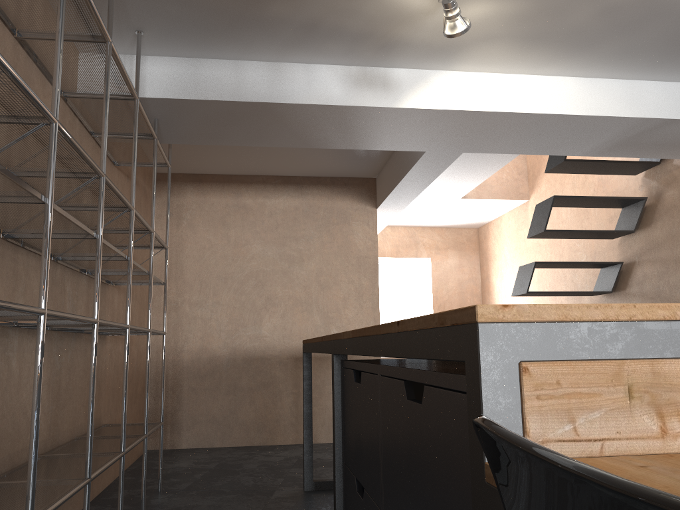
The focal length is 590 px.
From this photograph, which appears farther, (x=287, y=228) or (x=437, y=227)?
(x=437, y=227)

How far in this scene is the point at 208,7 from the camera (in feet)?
9.22

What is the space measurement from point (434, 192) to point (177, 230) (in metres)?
2.82

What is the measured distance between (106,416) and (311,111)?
2.36m

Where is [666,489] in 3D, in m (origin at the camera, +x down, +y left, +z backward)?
(0.24, -0.33, -0.60)

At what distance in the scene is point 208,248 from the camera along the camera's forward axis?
5624 mm

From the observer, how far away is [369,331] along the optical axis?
155 centimetres

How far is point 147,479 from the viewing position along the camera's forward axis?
4050 millimetres

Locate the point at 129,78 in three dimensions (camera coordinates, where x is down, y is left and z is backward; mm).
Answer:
(-814, 980, -2736)

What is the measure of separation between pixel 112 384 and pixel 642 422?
380cm

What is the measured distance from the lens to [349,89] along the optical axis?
11.1 feet

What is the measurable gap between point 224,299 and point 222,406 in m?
0.98

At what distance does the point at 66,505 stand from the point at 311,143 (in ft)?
8.41

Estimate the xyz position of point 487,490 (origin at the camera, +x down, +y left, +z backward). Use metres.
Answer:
(0.30, -0.19, -0.75)

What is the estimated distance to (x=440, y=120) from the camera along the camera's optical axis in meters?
3.62

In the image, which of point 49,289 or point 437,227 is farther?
point 437,227

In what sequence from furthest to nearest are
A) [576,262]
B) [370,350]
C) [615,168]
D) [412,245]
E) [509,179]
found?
[412,245] > [509,179] > [576,262] > [615,168] > [370,350]

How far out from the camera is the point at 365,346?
5.26 ft

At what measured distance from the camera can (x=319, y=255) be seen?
5758mm

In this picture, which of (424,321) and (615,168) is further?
(615,168)

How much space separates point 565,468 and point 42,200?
5.78ft

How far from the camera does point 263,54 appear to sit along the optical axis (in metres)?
3.26

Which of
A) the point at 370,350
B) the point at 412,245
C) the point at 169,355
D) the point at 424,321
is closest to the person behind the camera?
the point at 424,321
